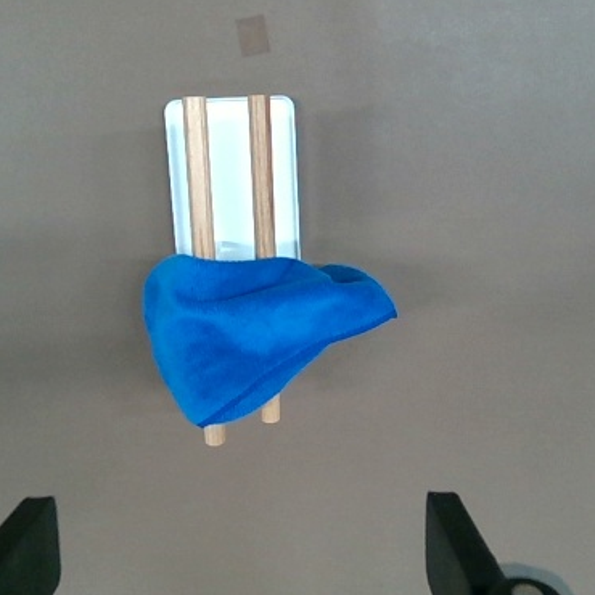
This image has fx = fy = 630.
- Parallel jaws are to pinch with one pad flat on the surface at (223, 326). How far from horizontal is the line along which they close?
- 76 degrees
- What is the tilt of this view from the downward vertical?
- 16 degrees
